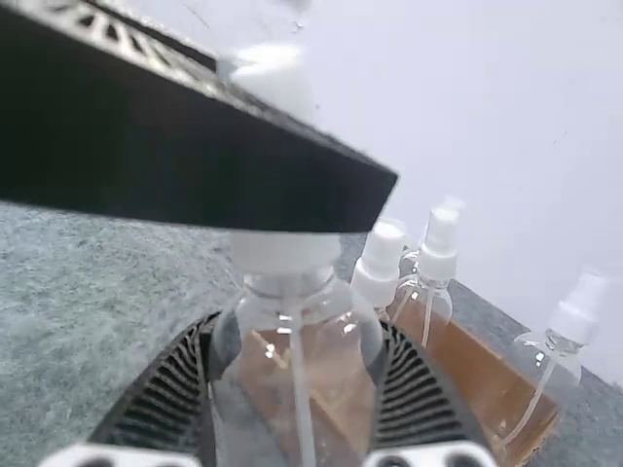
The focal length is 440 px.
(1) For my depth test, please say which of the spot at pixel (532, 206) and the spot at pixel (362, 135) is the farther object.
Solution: The more distant is the spot at pixel (362, 135).
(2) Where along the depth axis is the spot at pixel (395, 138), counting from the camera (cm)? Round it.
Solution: The spot at pixel (395, 138) sits about 61 centimeters away.
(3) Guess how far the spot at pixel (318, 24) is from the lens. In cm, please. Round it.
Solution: That's 64 centimeters.
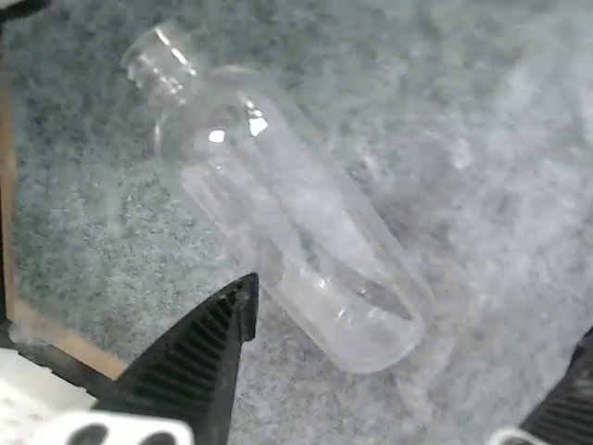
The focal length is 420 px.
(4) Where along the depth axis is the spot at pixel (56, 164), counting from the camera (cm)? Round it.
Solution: The spot at pixel (56, 164) sits about 14 centimeters away.
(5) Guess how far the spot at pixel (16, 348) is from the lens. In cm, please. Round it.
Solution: That's 16 centimeters.
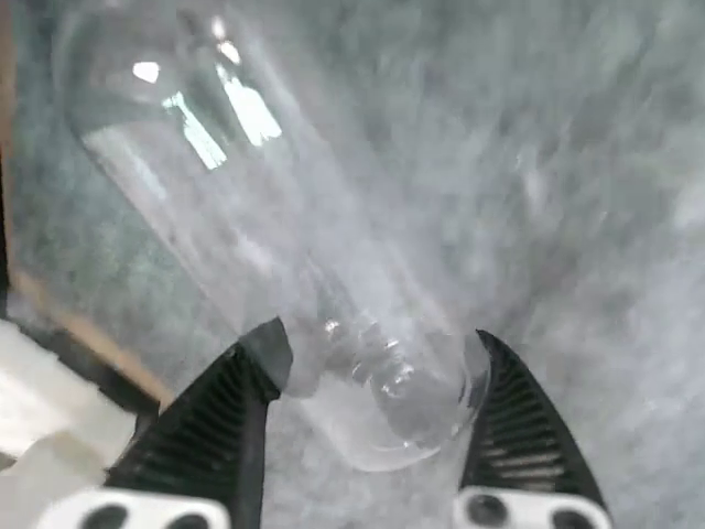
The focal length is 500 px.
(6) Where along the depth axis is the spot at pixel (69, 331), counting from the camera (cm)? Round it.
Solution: The spot at pixel (69, 331) sits about 15 centimeters away.
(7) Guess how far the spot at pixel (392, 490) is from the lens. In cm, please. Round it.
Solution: That's 17 centimeters.
